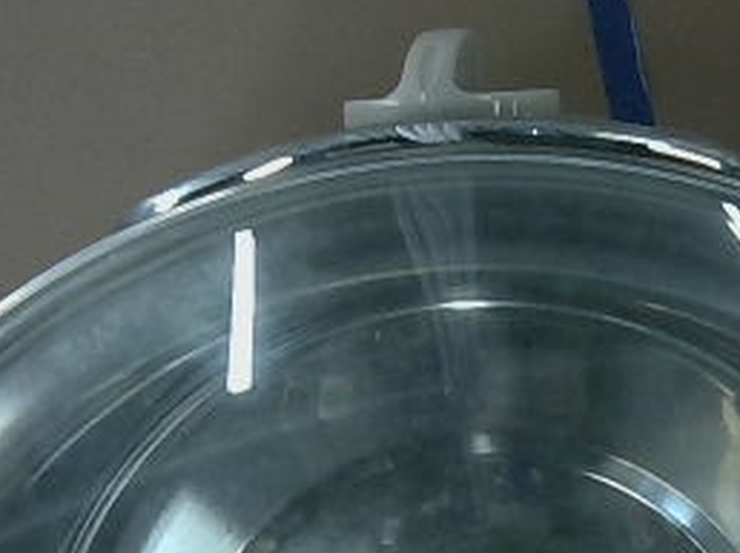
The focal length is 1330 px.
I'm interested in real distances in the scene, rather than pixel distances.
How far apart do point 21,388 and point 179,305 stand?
26 millimetres

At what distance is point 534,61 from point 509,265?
123 millimetres

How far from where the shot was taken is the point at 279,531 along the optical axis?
27.1 cm

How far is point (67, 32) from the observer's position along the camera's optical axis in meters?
0.330

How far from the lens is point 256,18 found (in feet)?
1.064

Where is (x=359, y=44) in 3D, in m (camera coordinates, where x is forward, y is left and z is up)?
(0.322, 0.002, 0.055)

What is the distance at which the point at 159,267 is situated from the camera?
0.201m

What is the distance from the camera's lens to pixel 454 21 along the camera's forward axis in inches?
12.57

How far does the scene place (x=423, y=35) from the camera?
31.5 centimetres

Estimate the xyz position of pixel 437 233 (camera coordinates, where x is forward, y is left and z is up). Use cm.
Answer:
(20.3, -1.0, 0.6)

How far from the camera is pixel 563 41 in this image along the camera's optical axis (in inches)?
12.44

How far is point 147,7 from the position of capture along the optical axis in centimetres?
32.7

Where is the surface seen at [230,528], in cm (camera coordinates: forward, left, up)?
(26.5, 2.8, -5.1)

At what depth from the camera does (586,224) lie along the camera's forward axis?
0.196 metres
